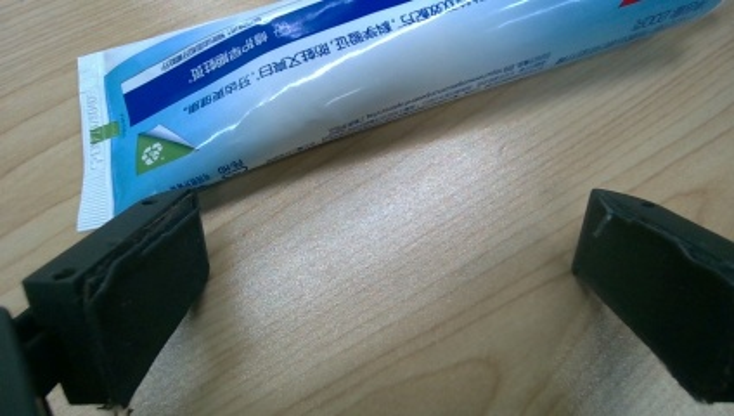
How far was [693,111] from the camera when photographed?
0.387 feet

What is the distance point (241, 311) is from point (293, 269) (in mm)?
16

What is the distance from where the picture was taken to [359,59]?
0.093 metres

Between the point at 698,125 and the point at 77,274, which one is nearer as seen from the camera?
the point at 77,274

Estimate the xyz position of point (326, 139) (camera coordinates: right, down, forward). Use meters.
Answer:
(-0.011, -0.019, 0.102)

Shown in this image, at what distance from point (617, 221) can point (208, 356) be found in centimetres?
9.3

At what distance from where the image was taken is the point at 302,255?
9.8 centimetres

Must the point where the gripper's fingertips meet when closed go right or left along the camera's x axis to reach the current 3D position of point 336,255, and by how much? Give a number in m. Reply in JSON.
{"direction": "left", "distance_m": 0.018}

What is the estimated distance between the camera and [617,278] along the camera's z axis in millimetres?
74

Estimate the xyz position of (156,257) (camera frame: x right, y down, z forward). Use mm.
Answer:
(-37, 9, 67)

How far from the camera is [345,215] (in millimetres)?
103

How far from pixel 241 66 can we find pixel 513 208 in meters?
0.082

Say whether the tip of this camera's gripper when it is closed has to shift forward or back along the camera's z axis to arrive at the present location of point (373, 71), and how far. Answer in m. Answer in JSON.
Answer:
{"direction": "back", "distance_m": 0.018}

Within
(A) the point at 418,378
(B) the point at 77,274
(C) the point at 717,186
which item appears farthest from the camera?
(C) the point at 717,186

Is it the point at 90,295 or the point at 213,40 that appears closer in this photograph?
the point at 90,295

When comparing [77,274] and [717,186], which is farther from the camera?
[717,186]

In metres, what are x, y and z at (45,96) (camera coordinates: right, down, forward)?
(-0.100, -0.035, 0.116)

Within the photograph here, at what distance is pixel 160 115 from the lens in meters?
0.099

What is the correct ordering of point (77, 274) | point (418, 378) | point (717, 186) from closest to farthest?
point (77, 274) < point (418, 378) < point (717, 186)

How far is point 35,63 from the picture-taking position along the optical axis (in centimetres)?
12.1

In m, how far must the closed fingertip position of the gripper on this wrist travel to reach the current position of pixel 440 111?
0.035

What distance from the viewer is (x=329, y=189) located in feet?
0.346

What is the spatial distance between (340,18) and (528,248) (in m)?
0.078

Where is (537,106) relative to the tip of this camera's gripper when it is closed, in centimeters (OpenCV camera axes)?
(4.4, -3.4, 0.6)

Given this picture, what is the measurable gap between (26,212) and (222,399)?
0.075m

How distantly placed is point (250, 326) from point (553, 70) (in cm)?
12.1

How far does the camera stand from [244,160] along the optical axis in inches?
3.77
